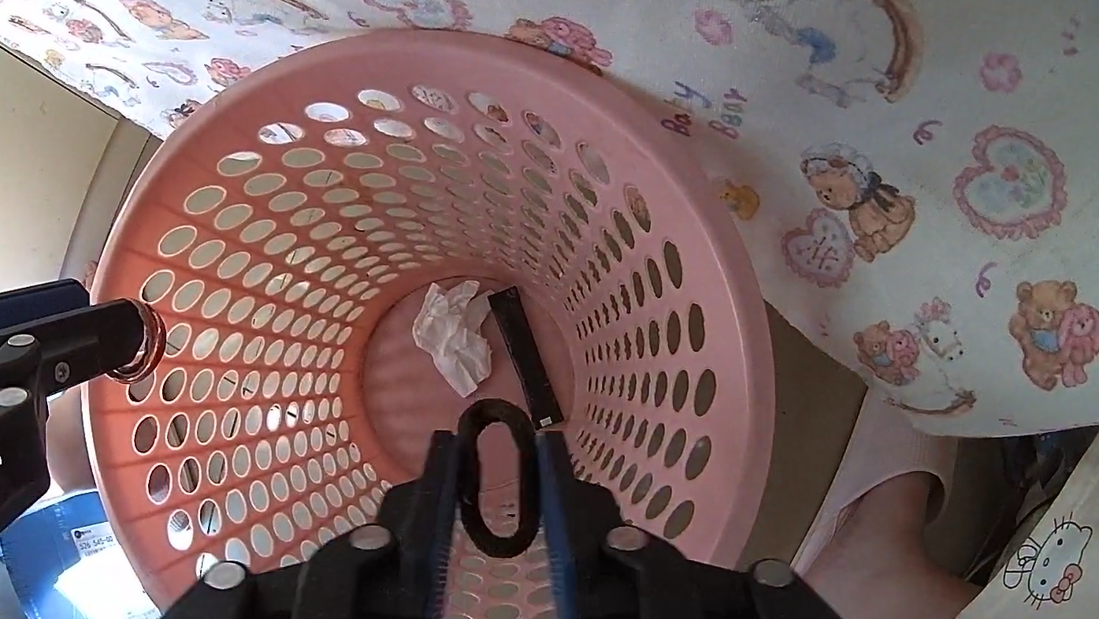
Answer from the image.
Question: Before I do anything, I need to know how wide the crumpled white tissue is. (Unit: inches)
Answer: 2.0

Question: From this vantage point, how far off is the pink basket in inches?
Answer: 5.8

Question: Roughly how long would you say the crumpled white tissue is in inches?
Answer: 2.8

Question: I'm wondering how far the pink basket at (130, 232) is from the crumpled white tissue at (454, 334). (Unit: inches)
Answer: 8.8

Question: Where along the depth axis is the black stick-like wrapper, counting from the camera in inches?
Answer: 13.3

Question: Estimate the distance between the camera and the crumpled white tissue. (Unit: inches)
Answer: 13.1

